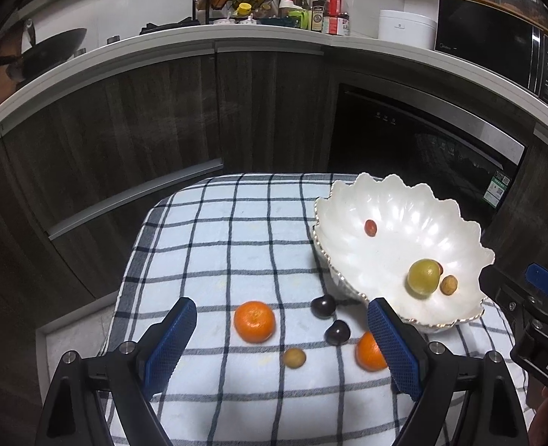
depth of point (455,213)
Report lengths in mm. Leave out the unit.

309

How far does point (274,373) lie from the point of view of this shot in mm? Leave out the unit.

200

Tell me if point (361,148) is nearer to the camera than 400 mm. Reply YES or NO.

NO.

